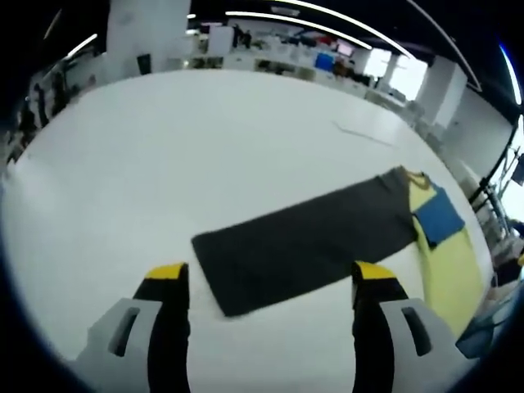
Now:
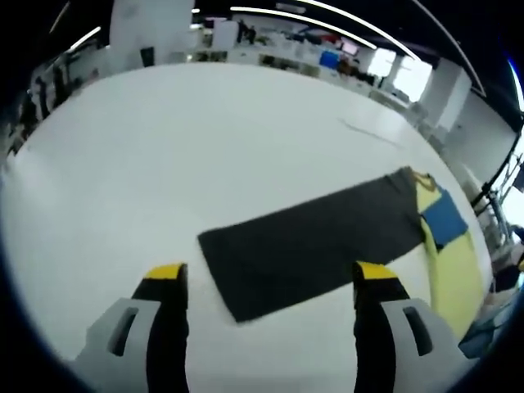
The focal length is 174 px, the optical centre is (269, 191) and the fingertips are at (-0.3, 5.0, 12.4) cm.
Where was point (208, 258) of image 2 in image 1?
[201, 261]
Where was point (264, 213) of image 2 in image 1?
[256, 216]
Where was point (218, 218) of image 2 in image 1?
[210, 222]
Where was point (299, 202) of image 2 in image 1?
[290, 204]
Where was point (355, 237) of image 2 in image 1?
[345, 237]
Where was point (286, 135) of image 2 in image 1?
[278, 141]
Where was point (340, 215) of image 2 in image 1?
[330, 216]
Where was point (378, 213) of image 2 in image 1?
[368, 213]
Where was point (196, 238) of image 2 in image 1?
[189, 241]
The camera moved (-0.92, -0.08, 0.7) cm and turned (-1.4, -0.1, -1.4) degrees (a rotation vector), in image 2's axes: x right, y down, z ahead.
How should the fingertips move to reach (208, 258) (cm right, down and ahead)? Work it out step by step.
In image 1: (201, 261)
Lens distortion: too large to triangulate
Depth by eye ≈ 13.6 cm
Right of the camera ≈ -5.2 cm
Down from the camera ≈ 5.8 cm
From the fingertips = (right, down, depth) - fingertips = (-5.2, 5.8, 13.6) - (-0.3, 5.0, 12.4) = (-4.9, 0.8, 1.2) cm
Would the fingertips close on that exact spot? maybe
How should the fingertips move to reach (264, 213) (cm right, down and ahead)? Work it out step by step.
In image 1: (256, 216)
Lens distortion: small
Corrected for the turn = (256, 216) rotated by (1.4, 0.1, 1.4) degrees = (256, 211)
Disparity in x = 256 - 264 = -8 px, too small to triangulate
Depth by eye ≈ 17.9 cm
Right of the camera = (x - centre x) * depth / focal length = (264 - 269) * 17.9 / 174 = -0.5 cm
Down from the camera = (y - centre y) * depth / focal length = (213 - 191) * 17.9 / 174 = 2.3 cm
From the fingertips = (right, down, depth) - fingertips = (-0.5, 2.3, 17.9) - (-0.3, 5.0, 12.4) = (-0.2, -2.7, 5.5) cm
Would the fingertips close on that exact spot? no
